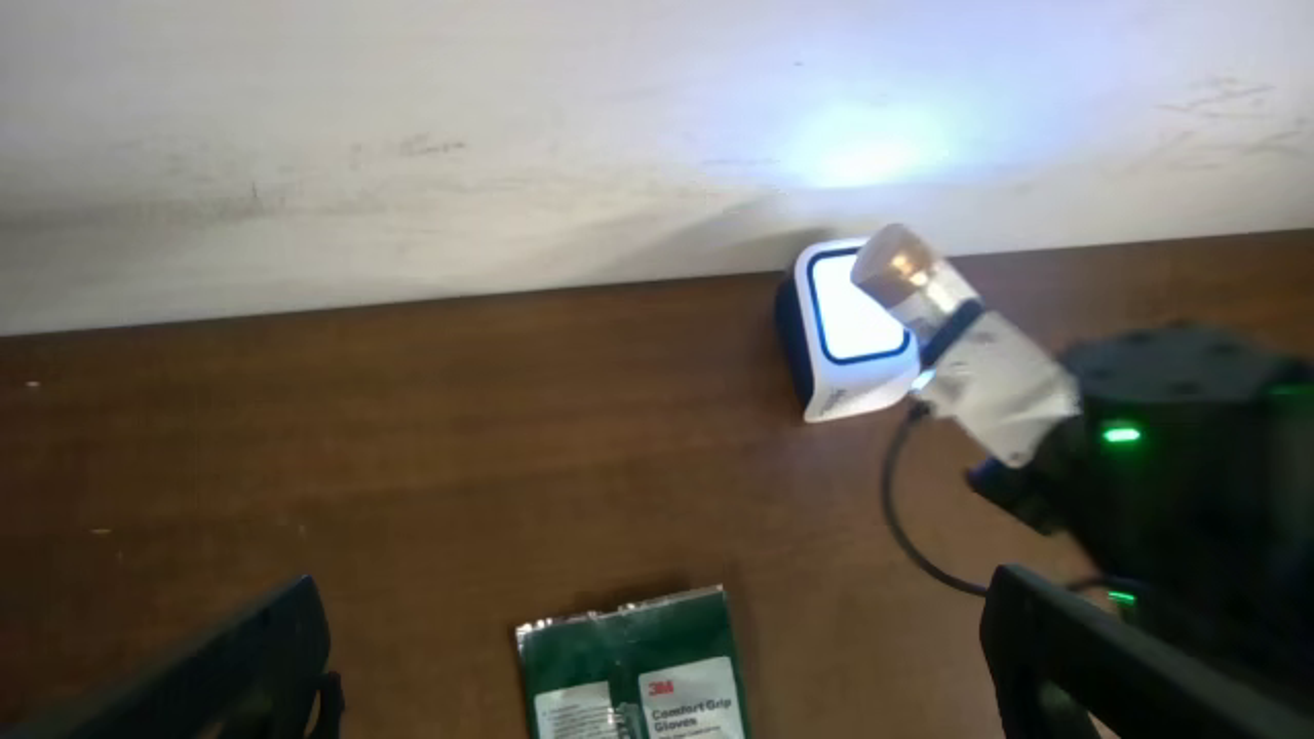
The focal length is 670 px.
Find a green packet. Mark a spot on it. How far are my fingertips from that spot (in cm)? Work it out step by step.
Where the fingertips would meet: at (654, 608), depth ≈ 9.5 cm
Green packet: at (631, 670), depth ≈ 43.8 cm
Ahead = object depth − fingertip depth = 43.8 − 9.5 = 34.3 cm
Right of the fingertips ≈ -1.9 cm
Down from the fingertips ≈ 16.2 cm
Straight-line distance = √(ahead² + right² + down²) = √(34.3² + (-1.9)² + 16.2²) = 38.0 cm
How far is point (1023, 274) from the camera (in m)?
0.628
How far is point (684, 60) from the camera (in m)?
0.359
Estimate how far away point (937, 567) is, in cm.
50.5
